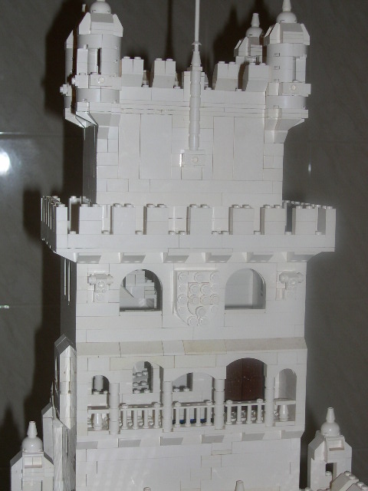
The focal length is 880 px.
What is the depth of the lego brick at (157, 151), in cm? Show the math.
Endpoints: (155, 115), (154, 179)
Real size ≈ 4.8 cm
Size in the image = √((155 − 154)² + (179 − 115)²) = 64 px
Distance = focal length × real size ÷ size in the image = 880 × 4.8 ÷ 64 = 66.0 cm
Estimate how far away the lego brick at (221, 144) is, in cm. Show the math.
Endpoints: (223, 116), (223, 179)
Real size ≈ 4.8 cm
Size in the image = 179 − 116 = 63 px
Distance = focal length × real size ÷ size in the image = 880 × 4.8 ÷ 63 = 67.0 cm
